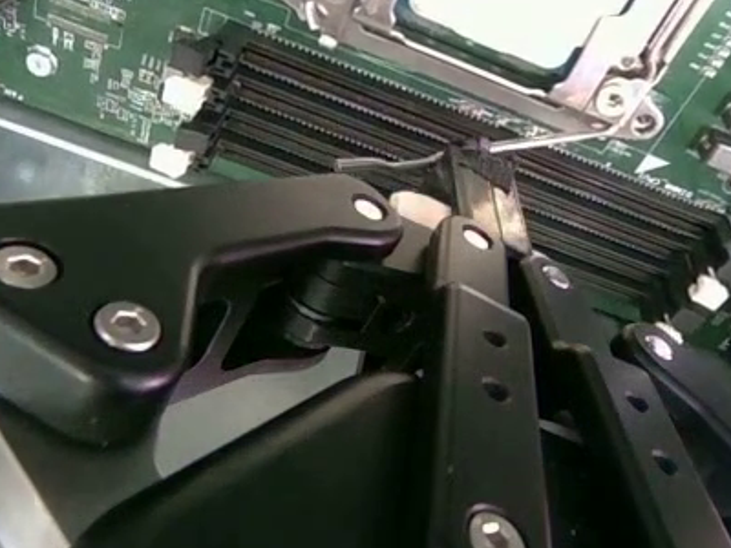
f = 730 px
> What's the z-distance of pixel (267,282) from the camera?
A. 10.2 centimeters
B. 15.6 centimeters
A. 10.2 centimeters
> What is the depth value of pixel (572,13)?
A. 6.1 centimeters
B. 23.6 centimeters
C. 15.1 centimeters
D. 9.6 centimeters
C. 15.1 centimeters
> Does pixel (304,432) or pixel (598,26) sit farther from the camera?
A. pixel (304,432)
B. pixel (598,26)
B. pixel (598,26)
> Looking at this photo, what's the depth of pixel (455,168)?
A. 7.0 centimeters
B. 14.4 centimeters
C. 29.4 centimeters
B. 14.4 centimeters
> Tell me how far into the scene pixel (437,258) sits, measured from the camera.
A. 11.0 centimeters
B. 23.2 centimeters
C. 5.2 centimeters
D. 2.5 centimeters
A. 11.0 centimeters
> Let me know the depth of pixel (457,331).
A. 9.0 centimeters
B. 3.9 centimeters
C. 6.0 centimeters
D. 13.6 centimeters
A. 9.0 centimeters
